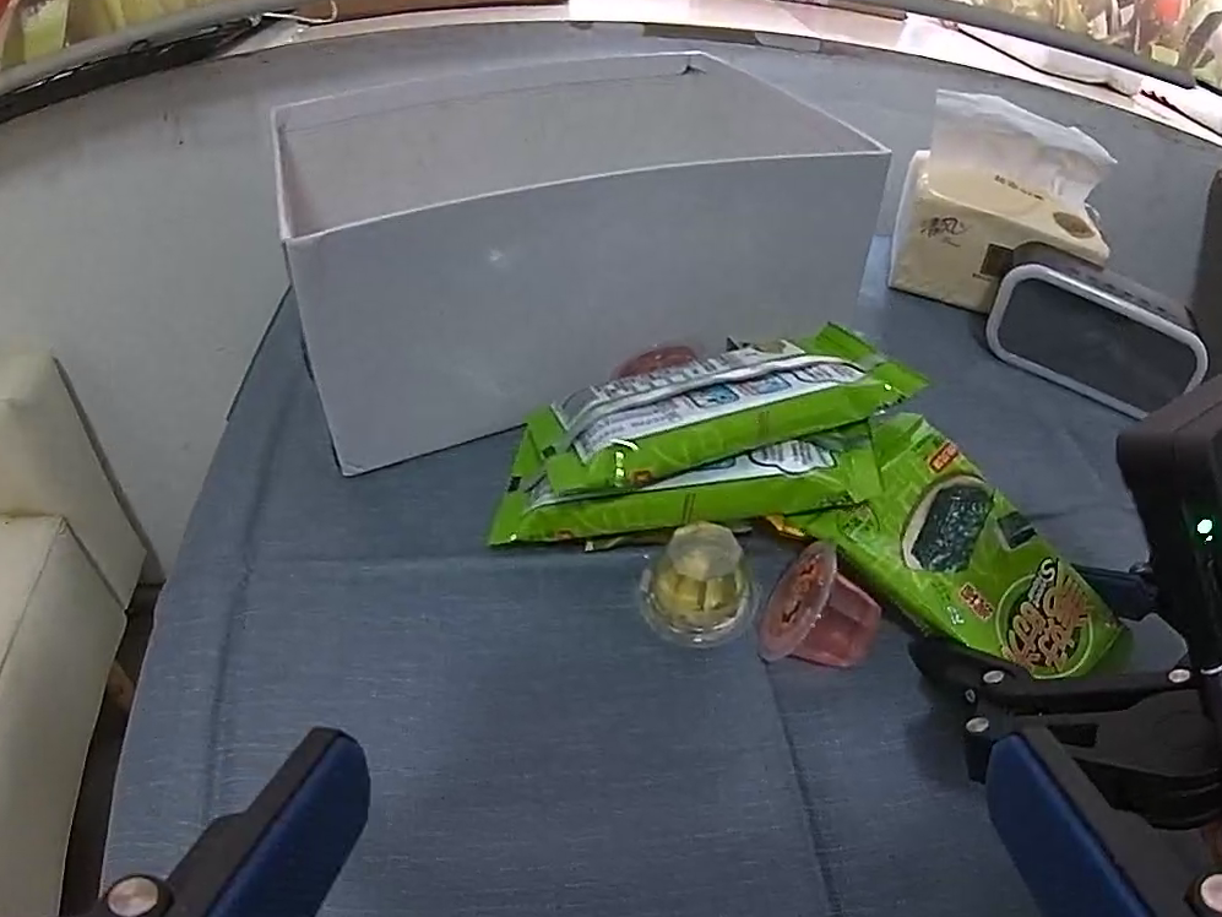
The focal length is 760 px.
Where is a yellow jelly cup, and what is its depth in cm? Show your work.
Position in the image: (696, 598)
Edges: (697, 522), (697, 643)
Apparent size = 643 - 522 = 121 px
Real size ≈ 4.6 cm
Distance = focal length × real size / apparent size = 760 × 4.6 / 121 = 28.9 cm
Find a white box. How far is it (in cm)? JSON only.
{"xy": [573, 307], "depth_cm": 31.5}
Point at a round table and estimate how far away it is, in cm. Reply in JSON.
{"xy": [500, 894], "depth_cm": 20.8}
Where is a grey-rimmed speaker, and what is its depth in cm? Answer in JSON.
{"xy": [1093, 343], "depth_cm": 39.4}
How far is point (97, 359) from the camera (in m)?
0.595
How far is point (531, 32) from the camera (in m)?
0.474
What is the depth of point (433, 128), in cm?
40.3
